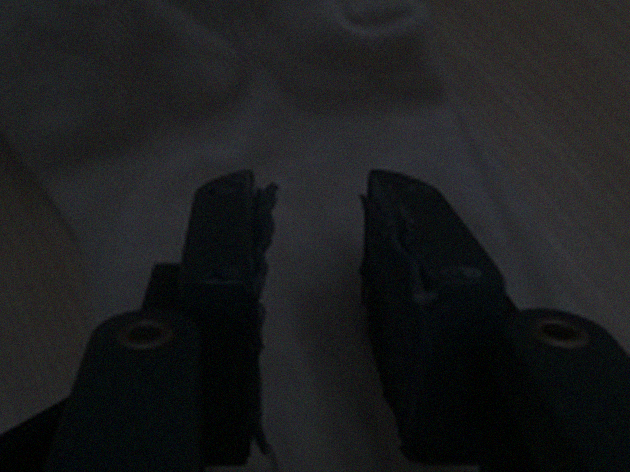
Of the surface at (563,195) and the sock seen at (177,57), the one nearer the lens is the sock seen at (177,57).
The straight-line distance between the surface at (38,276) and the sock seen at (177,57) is six centimetres.
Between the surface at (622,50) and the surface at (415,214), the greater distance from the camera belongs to the surface at (622,50).
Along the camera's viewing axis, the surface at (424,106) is fourteen centimetres out.
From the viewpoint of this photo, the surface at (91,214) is thirteen centimetres away.
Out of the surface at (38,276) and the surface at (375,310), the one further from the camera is the surface at (38,276).
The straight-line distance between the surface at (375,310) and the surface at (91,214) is seven centimetres.
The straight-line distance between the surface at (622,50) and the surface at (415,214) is ten centimetres.
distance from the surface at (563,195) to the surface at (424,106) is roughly three centimetres
